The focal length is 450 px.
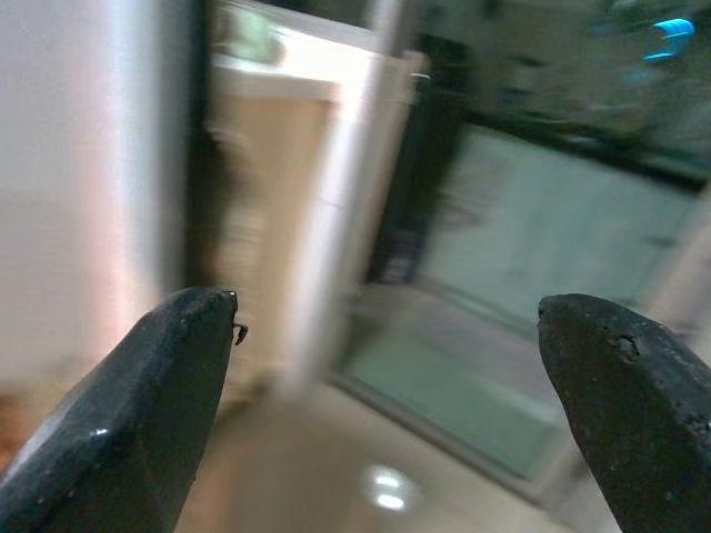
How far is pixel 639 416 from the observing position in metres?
0.069

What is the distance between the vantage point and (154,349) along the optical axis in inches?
2.68

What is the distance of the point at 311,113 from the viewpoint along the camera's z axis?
31.50 inches

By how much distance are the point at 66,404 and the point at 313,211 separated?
2.794 ft

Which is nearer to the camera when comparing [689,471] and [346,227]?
[689,471]

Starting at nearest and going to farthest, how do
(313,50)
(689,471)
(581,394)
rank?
1. (689,471)
2. (581,394)
3. (313,50)

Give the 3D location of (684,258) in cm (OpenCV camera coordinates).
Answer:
(60.6, -0.5, 83.3)

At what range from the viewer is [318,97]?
2.619 feet

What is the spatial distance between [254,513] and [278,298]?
1.319 ft

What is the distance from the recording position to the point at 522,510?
3.056 ft

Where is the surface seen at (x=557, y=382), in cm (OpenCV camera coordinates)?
(4.2, 2.5, 9.3)

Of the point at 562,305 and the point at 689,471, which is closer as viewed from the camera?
the point at 689,471

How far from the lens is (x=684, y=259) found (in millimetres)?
833

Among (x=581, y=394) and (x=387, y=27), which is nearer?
(x=581, y=394)

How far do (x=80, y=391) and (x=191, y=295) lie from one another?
2.5cm

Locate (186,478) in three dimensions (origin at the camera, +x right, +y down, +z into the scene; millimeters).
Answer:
(-28, 36, 75)

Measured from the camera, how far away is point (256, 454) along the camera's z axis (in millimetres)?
906

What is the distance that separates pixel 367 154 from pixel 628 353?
0.840 m

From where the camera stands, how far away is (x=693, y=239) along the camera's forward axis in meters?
0.825

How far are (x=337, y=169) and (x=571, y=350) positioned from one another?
82.5cm

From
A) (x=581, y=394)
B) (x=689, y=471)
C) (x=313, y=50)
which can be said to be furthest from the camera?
(x=313, y=50)

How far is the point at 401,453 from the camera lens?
38.69 inches
